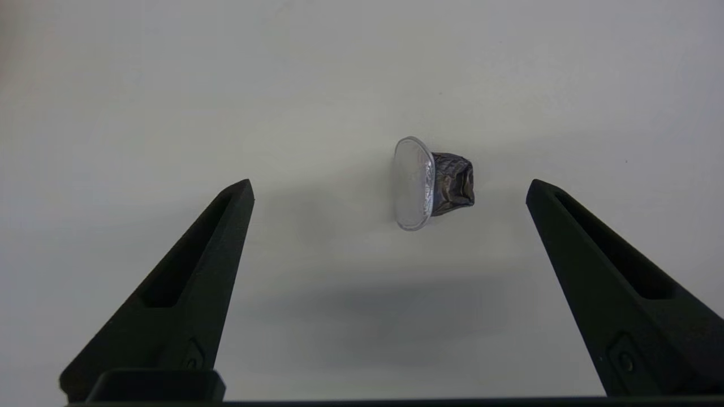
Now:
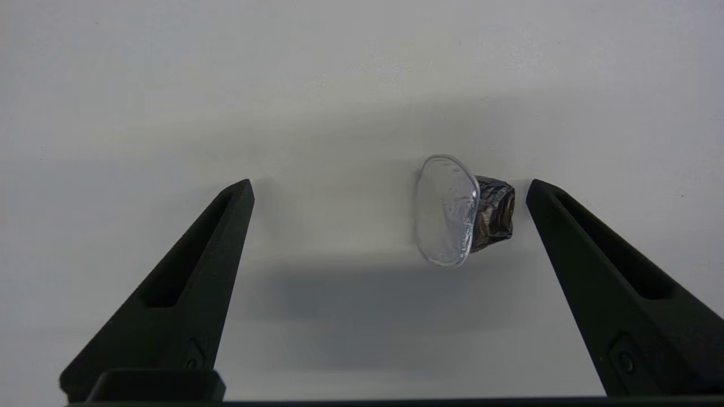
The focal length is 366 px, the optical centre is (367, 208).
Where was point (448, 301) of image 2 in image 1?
[429, 271]
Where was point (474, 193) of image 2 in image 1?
[429, 163]
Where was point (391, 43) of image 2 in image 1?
[360, 58]
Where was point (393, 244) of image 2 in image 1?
[376, 223]
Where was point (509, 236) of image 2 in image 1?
[471, 204]
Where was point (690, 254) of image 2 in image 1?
[641, 212]
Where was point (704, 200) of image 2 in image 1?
[644, 163]
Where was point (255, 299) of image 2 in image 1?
[266, 281]
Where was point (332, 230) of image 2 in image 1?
[325, 216]
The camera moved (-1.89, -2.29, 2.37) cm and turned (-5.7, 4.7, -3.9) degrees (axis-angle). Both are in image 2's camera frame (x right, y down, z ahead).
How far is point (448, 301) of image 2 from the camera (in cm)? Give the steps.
Match in image 1: (429, 271)
Lens distortion: small
Corrected for the turn = (429, 271) rotated by (5.7, -4.7, 3.9) degrees = (395, 237)
Shift in y = 237 − 301 = -64 px
Pixels from centre = 237 − 208 = 29 px
Depth = (focal length × move down − pixels from centre × move ahead) ÷ shift = (366 × (-2.29) − 29 × 2.37) ÷ (-64) = (-838.14 − 68.73) ÷ (-64) = -906.87 ÷ (-64) = 14.2 cm
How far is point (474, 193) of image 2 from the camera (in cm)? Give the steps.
Match in image 1: (429, 163)
Lens distortion: small
Corrected for the turn = (429, 163) rotated by (5.7, -4.7, 3.9) degrees = (403, 130)
Shift in x = 403 − 474 = -71 px
Pixels from centre = 403 − 367 = 36 px
Depth = (focal length × move right − pixels from centre × move ahead) ÷ shift = (366 × (-1.89) − 36 × 2.37) ÷ (-71) = (-691.74 − 85.32) ÷ (-71) = -777.06 ÷ (-71) = 10.9 cm
